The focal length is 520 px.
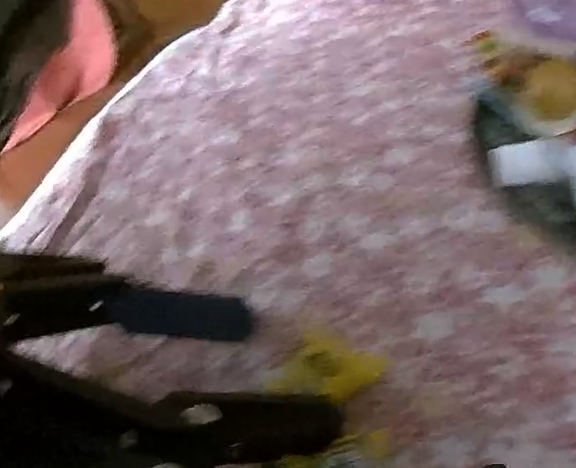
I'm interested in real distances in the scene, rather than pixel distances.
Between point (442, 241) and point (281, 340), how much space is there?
0.07 metres

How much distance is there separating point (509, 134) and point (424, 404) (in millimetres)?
121

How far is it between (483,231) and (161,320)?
128 millimetres

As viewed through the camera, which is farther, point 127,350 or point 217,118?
point 217,118

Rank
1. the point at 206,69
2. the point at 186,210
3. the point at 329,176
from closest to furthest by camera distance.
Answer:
1. the point at 329,176
2. the point at 186,210
3. the point at 206,69

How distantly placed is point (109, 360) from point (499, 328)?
165 mm

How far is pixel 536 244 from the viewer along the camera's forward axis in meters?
0.17

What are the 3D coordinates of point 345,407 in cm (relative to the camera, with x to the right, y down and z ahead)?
(1.8, 5.7, 16.4)

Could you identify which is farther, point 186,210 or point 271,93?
point 271,93

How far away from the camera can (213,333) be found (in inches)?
7.98

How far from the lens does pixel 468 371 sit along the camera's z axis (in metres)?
0.15

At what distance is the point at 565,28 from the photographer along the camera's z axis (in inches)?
6.67

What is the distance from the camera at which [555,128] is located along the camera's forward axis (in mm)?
179

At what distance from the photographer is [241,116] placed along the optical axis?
0.35 m

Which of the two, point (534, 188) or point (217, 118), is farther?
point (217, 118)

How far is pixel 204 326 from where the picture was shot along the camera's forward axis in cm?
20.1

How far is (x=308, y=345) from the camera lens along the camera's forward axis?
188 millimetres

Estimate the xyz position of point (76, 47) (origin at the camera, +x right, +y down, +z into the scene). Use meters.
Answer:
(-0.331, -0.297, 0.716)

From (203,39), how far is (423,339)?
1.337 ft

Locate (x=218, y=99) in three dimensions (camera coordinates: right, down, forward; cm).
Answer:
(-5.5, -10.4, 38.6)

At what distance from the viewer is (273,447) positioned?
12.6 cm

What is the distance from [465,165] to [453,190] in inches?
0.67

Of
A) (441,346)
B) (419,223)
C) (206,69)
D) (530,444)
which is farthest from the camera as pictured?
(206,69)
